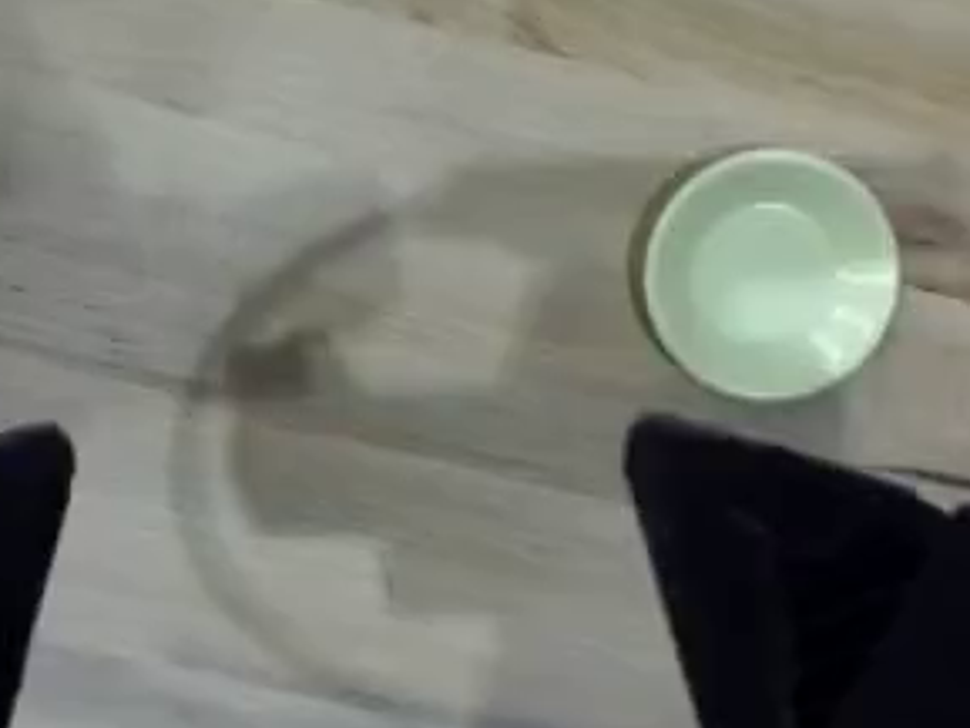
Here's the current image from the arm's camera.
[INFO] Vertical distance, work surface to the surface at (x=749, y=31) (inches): 0.0
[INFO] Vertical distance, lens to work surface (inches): 15.9
